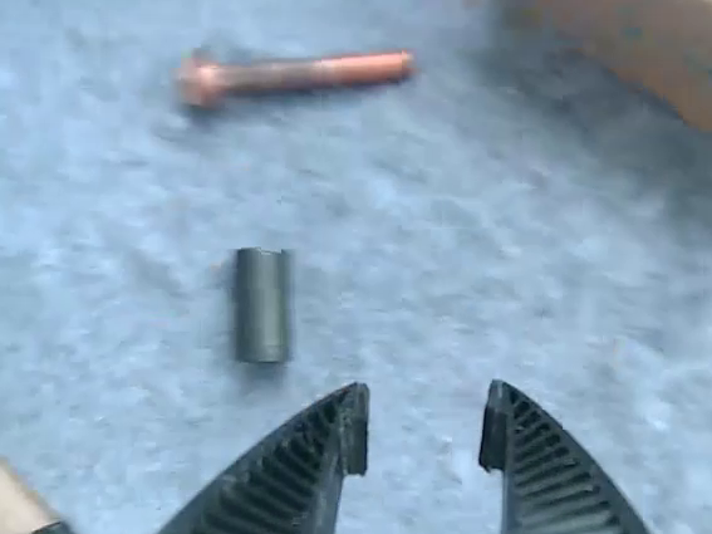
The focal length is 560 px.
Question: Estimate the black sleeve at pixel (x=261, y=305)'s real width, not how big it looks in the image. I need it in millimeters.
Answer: About 17 mm

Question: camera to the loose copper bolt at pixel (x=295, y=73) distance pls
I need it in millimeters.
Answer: About 180 mm

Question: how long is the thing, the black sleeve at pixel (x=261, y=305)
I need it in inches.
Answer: About 1.3 in

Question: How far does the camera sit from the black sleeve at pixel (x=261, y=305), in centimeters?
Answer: About 16.8 cm

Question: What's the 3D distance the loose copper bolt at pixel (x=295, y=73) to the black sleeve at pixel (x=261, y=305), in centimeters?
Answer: About 7.5 cm

